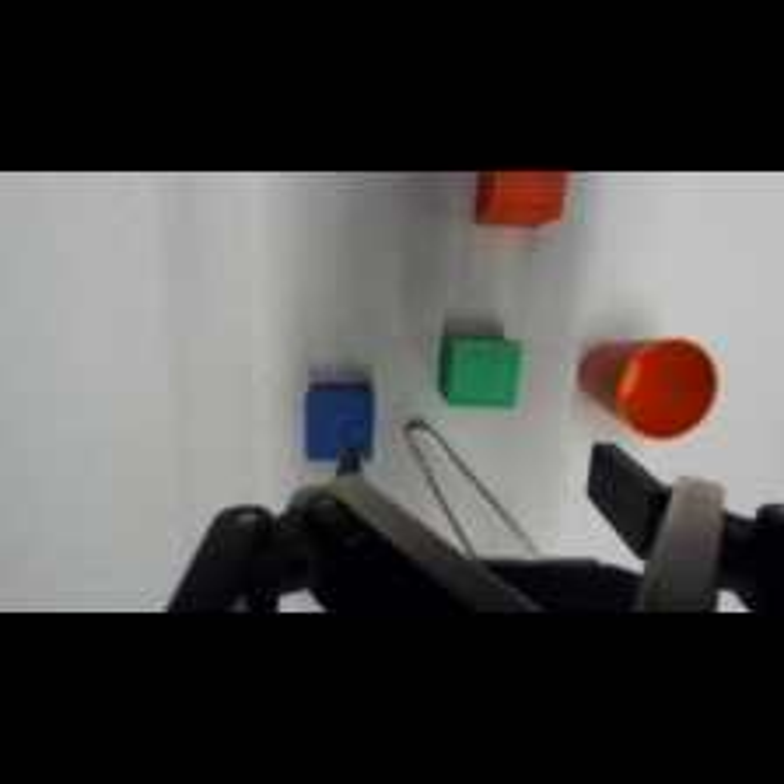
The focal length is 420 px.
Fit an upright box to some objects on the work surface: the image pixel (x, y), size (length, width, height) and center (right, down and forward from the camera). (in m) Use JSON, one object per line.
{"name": "orange cup", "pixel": [663, 390], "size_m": [0.080, 0.079, 0.081], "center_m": [0.209, -0.007, 0.361]}

